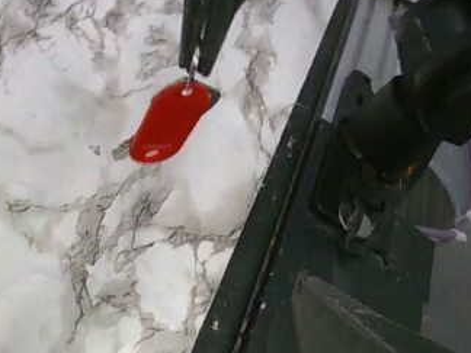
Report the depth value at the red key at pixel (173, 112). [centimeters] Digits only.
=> 20.7
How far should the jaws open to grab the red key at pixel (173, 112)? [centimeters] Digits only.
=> 1.8
